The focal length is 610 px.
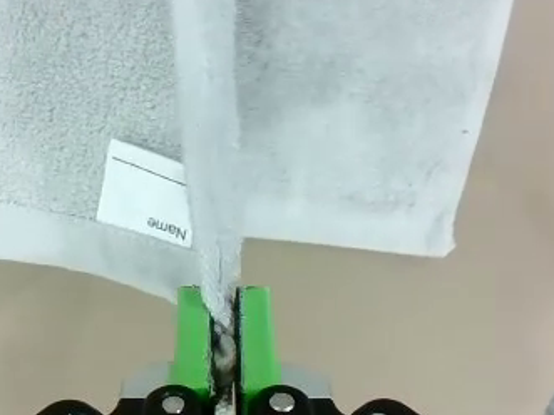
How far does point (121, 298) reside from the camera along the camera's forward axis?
231mm

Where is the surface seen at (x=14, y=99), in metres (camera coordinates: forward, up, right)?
(0.189, 0.036, -0.088)

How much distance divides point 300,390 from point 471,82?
0.165m

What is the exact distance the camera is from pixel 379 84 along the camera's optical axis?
0.222 metres

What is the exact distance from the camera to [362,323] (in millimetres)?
266

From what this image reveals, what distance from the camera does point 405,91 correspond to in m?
0.226

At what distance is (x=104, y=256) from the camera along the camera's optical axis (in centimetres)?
21.7

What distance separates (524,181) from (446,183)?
0.144ft

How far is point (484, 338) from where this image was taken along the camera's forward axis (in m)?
0.293

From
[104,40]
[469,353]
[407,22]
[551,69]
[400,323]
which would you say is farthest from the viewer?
[469,353]

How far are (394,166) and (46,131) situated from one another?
133 millimetres

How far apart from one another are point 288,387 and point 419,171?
150 mm

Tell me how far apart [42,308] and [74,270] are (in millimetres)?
22

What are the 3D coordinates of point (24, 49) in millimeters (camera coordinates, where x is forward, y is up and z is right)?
(182, 52, -83)

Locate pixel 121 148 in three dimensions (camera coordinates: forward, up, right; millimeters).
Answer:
(202, 20, -53)

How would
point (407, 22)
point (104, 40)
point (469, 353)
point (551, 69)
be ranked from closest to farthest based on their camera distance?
1. point (104, 40)
2. point (407, 22)
3. point (551, 69)
4. point (469, 353)

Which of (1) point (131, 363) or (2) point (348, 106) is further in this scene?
(1) point (131, 363)

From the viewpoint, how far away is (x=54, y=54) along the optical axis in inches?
7.28

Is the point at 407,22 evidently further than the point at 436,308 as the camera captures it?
No

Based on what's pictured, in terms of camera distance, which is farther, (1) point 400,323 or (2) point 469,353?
(2) point 469,353

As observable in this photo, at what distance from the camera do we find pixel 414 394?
296 mm

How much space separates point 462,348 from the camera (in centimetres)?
29.2

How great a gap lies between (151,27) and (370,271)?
13.6 cm
